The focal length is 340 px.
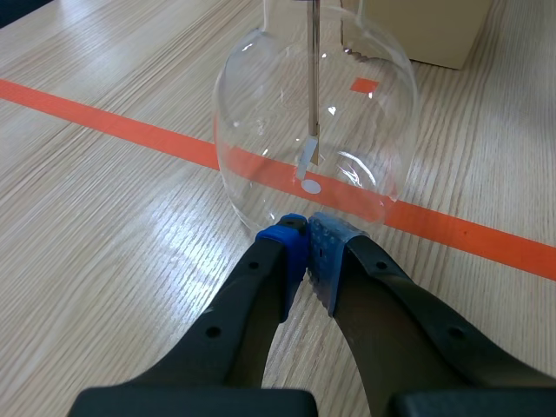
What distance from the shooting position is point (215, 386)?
0.06m

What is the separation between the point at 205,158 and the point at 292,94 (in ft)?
0.28

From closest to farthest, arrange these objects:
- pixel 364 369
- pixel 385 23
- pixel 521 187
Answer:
pixel 364 369 < pixel 521 187 < pixel 385 23

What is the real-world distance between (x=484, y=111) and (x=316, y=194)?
143mm

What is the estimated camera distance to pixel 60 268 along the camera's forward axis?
18.4 centimetres

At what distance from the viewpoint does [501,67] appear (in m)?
0.27

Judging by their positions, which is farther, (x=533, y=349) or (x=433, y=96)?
(x=433, y=96)

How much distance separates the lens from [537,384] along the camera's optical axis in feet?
0.20

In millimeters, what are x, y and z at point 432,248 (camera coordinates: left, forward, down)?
(-79, 177, 17)

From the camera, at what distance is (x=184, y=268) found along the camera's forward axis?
7.06 inches

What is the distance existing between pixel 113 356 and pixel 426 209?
0.581 feet

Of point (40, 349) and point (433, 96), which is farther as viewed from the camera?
point (433, 96)

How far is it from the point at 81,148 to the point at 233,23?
0.648ft

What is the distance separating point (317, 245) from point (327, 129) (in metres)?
0.12

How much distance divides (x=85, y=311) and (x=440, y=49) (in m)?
0.30

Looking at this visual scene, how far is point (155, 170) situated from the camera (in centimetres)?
22.2

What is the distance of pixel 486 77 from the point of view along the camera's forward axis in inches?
10.29

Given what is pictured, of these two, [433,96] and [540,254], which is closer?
[540,254]

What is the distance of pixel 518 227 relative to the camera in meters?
0.18

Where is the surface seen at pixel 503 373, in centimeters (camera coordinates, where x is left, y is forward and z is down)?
(-4.3, 6.5, 3.0)

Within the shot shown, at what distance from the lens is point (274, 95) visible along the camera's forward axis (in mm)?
260

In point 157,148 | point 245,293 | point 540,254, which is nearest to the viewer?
point 245,293

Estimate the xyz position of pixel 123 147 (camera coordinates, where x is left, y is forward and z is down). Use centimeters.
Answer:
(11.0, 23.8, -4.8)
